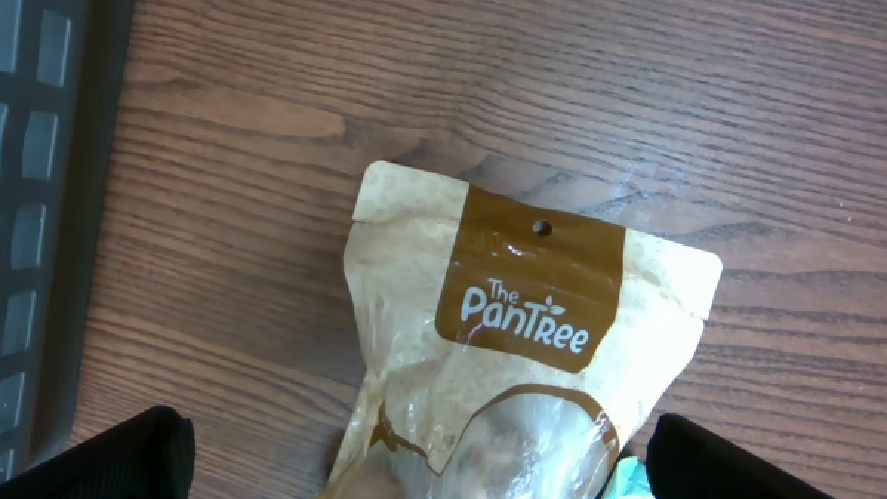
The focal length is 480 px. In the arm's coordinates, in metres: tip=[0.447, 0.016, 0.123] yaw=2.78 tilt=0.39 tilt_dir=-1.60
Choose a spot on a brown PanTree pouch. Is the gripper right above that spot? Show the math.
Brown PanTree pouch: at (533, 307)
Where the gripper would land: (443, 335)
Offset right in the image: about 0.033 m
Offset up in the image: about 0.011 m
Image right, in the arm's axes = (cos(yaw), sin(yaw)) = (cos(2.78), sin(2.78)) = (-0.935, 0.354)
Image up, in the arm's axes = (-sin(yaw), cos(yaw)) = (-0.354, -0.935)
Move = offset right * image right + offset up * image up = 0.033 * (-0.935, 0.354) + 0.011 * (-0.354, -0.935) = (-0.035, 0.001) m
Goal = tip + move = (0.447, 0.016) + (-0.035, 0.001) = (0.412, 0.017) m
Distance to move = sqrt((-0.035)^2 + 0.001^2) = 0.035 m
Lined up (within 0.02 m)? 0.035 >= 0.02, so no
